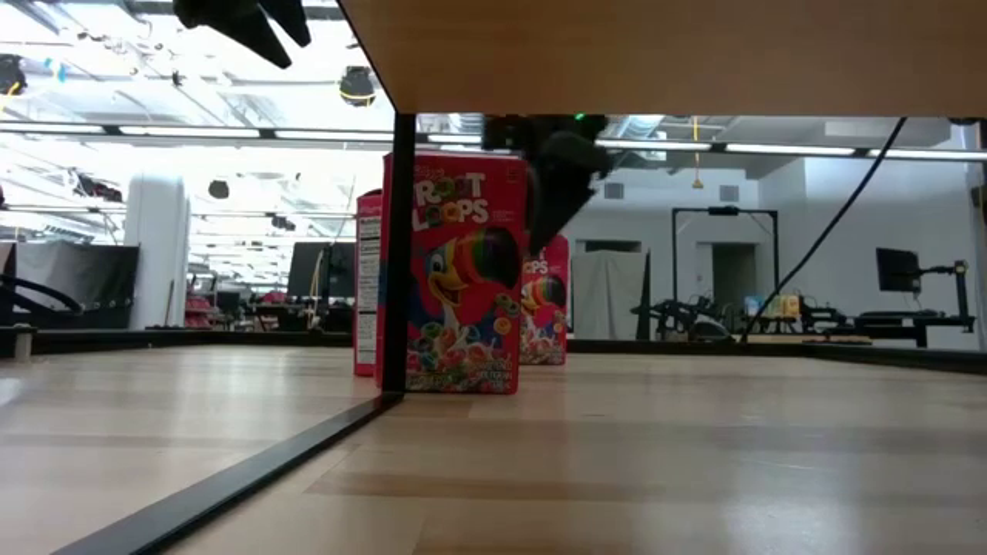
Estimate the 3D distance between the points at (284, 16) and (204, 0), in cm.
9.2
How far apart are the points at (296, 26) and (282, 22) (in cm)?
1.1
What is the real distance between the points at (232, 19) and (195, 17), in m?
0.04
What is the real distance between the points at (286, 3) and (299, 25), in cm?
1.7
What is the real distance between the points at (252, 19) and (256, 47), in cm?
2.3
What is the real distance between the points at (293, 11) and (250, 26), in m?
0.07
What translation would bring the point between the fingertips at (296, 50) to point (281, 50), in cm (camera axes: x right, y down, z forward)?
-2.0, -0.8, 1.7
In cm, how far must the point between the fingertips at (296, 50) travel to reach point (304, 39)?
3.1
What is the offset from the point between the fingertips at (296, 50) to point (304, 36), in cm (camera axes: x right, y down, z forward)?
1.6, 0.1, -2.6
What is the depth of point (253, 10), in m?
0.44
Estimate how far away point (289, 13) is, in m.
0.40
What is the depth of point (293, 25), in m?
0.40
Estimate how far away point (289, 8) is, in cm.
39.6
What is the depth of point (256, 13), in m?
0.44
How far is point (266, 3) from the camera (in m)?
0.38
